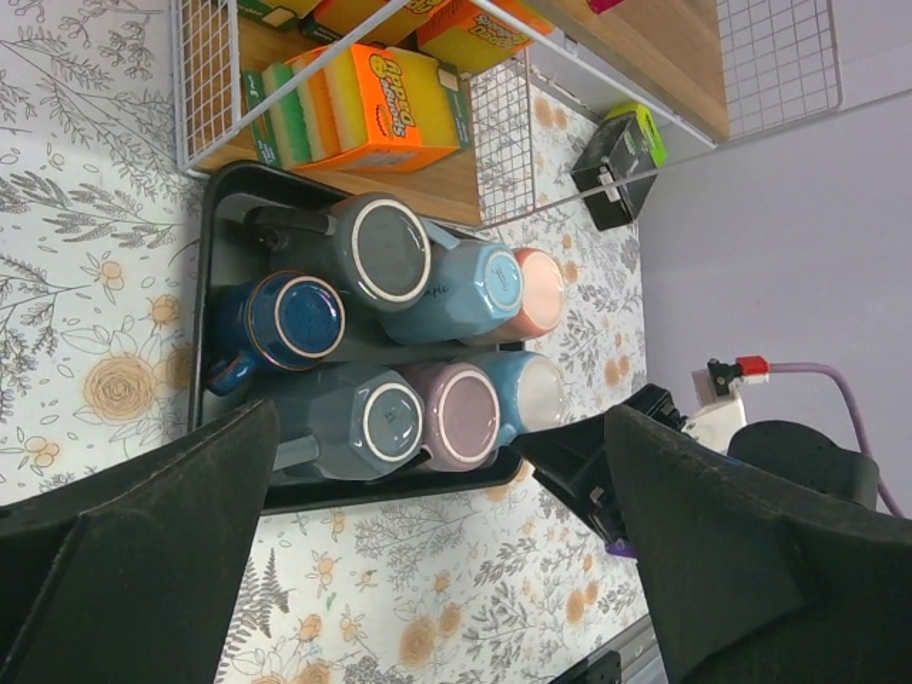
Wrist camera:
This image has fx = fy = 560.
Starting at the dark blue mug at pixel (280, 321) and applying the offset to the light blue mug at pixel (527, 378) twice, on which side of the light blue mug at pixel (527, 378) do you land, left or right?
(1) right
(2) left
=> 1
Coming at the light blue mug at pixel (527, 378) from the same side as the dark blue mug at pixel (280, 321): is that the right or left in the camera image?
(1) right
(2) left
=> 2
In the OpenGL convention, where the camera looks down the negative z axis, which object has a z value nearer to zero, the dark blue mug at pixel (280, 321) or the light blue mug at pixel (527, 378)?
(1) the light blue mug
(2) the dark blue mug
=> 2
